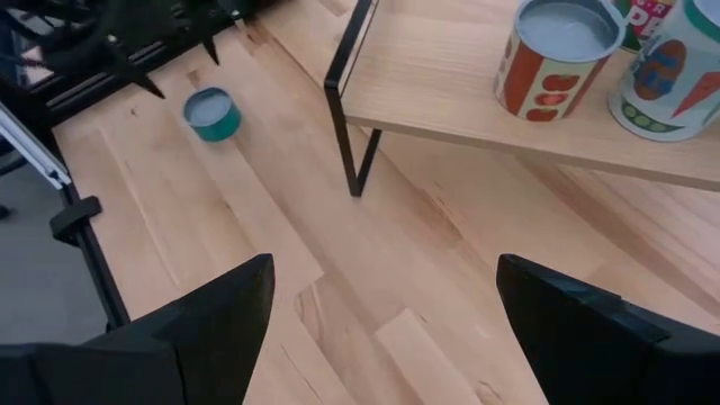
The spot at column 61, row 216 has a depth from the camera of 0.44 metres.
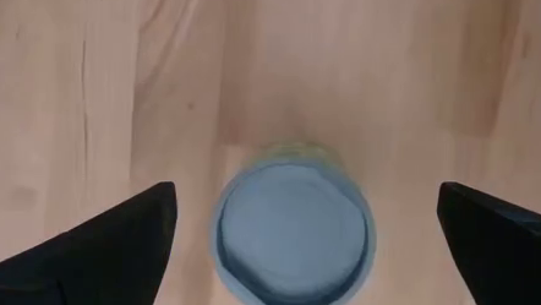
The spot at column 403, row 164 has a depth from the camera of 0.20 metres.
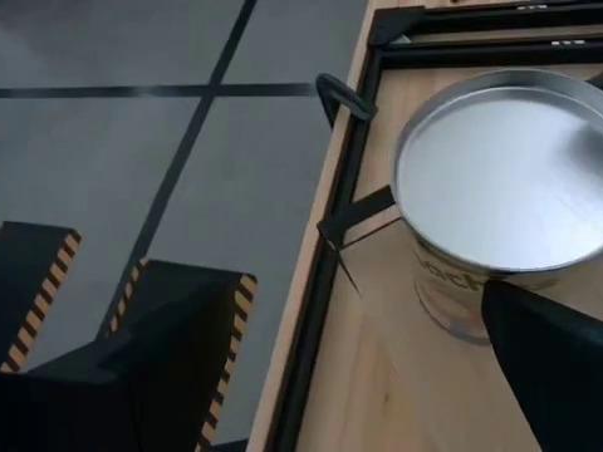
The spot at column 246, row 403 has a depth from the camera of 1.17 metres.
